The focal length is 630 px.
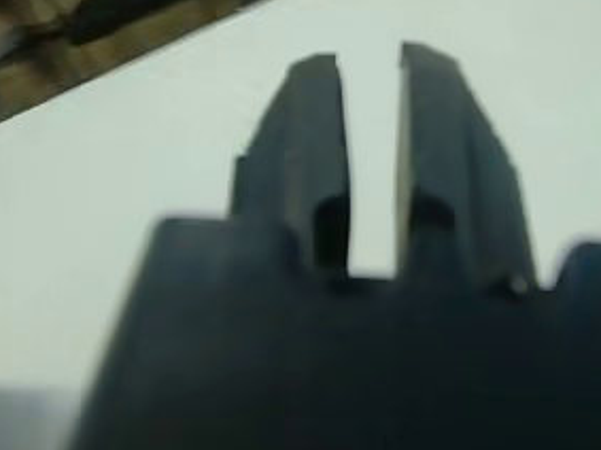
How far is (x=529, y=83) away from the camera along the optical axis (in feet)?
1.210

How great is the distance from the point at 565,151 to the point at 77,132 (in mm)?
421

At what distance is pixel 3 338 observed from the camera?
1.309ft

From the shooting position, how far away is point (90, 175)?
50.3 centimetres

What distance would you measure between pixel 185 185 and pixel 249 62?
0.160 metres

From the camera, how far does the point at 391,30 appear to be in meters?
0.490

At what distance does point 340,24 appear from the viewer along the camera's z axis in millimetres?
533

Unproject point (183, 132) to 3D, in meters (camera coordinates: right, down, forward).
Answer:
(-0.090, -0.072, 0.496)

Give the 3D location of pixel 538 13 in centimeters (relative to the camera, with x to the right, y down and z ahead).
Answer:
(17.2, -15.2, 42.0)

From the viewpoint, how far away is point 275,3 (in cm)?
62.9

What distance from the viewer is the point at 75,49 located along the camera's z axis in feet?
7.449

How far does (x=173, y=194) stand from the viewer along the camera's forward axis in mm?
438

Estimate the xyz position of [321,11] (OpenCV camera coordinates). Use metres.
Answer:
(0.018, -0.199, 0.569)

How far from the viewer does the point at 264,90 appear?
1.630 feet
